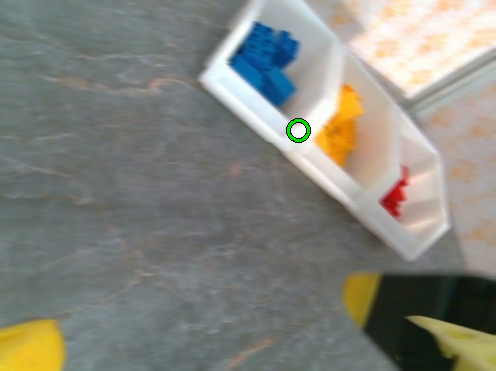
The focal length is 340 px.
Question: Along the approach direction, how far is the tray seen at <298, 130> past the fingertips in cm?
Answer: The along-axis distance from the fingertips to the tray seen at <298, 130> works out to 29.3 cm.

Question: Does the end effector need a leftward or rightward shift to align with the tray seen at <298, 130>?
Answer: Relative to the end effector, the tray seen at <298, 130> falls on the right.

